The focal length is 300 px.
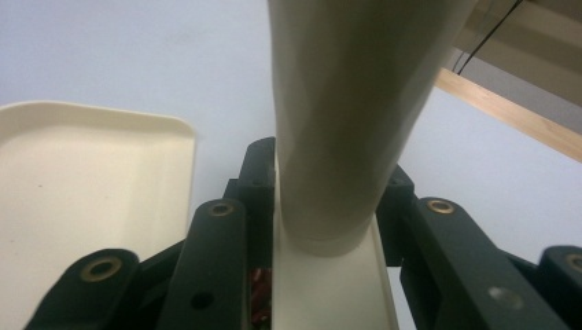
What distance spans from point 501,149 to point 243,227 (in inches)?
10.69

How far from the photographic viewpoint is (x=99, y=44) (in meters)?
0.243

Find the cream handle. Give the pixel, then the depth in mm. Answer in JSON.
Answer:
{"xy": [343, 103], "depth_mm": 48}

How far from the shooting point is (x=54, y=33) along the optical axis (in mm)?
242

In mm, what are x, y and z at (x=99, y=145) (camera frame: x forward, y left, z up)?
(179, 115, 12)

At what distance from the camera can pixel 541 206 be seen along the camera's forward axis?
21.9 cm

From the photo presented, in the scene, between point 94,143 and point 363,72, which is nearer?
point 363,72

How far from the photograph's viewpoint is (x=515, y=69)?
114.6cm

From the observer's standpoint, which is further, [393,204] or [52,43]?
[52,43]

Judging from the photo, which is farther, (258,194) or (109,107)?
(109,107)

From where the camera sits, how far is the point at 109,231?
14.7 centimetres

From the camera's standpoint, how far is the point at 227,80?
245 millimetres

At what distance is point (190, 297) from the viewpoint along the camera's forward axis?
0.165 feet

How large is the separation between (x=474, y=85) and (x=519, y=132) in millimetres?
108

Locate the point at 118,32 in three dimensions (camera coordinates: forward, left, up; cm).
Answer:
(26.0, 15.1, 11.6)

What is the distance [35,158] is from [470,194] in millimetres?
277

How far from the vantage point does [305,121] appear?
0.175ft

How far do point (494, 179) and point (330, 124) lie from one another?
0.234 metres
